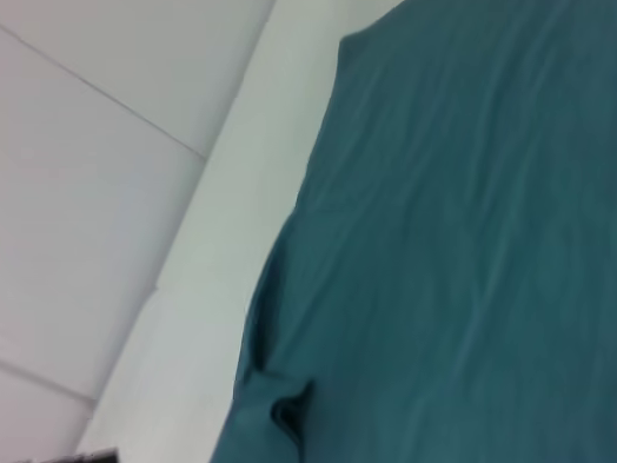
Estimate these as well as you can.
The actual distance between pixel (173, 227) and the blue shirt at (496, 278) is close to 63.9 cm.
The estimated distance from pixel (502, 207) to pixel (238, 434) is 26.7 cm.
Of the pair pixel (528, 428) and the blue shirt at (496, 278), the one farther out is the blue shirt at (496, 278).
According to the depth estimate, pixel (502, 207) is 45.3 cm from the camera.
